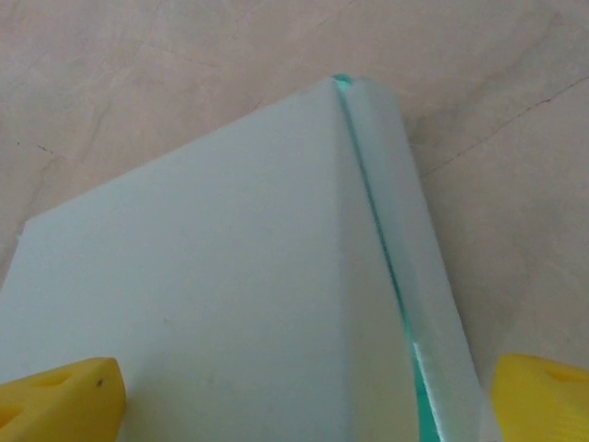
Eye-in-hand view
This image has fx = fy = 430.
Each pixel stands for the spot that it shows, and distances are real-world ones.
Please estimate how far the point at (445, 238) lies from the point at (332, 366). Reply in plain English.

The vector from the point at (445, 238) to the point at (332, 366) has a length of 8.4 centimetres.

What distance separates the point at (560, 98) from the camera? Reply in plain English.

The distance between the lens and the point at (560, 98) is 13.0 centimetres.

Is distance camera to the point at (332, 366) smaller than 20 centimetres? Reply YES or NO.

YES

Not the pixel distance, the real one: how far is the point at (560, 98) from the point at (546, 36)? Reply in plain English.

distance from the point at (560, 98) to the point at (546, 36) is roughly 2.1 centimetres

